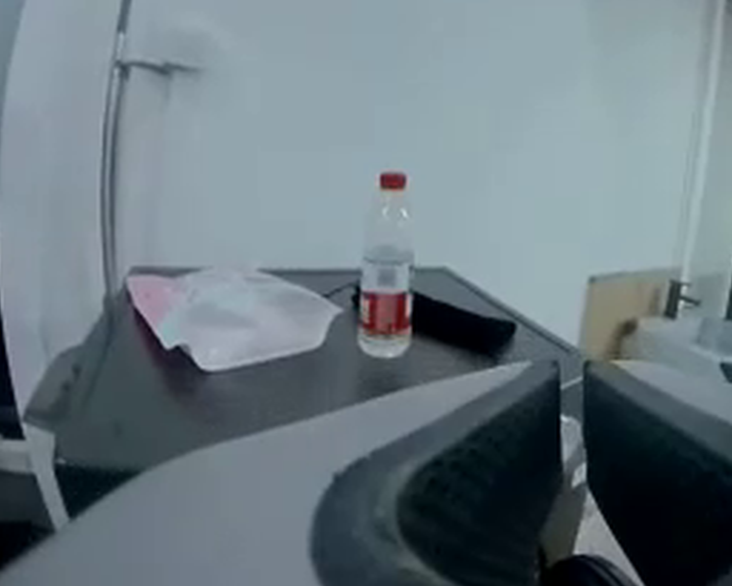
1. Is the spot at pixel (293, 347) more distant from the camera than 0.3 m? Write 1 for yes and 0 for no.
1
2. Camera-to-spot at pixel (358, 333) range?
Approximately 0.604 m
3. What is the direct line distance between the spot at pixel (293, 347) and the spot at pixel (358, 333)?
Approximately 0.083 m
